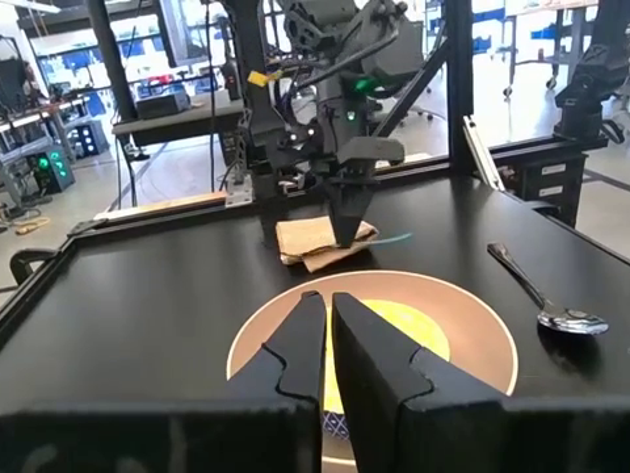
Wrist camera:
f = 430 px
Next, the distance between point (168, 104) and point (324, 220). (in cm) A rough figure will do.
71 cm
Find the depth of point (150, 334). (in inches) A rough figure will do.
18 in
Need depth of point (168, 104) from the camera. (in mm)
1111 mm
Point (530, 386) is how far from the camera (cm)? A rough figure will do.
33 cm
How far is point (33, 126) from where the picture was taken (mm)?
4444 mm
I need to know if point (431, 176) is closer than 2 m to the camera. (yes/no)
yes
